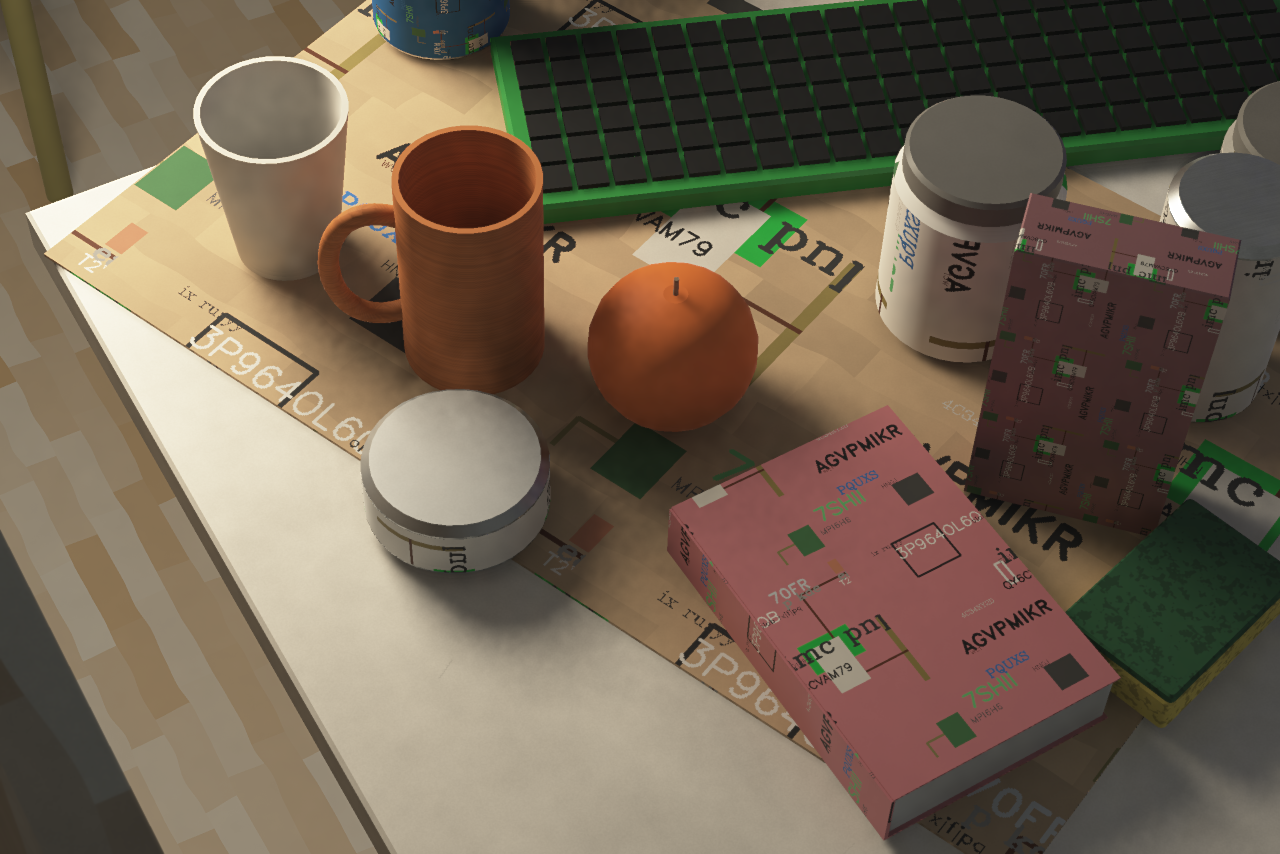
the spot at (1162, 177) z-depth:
1256 mm
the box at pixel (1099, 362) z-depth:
1029 mm
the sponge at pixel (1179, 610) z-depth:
1050 mm
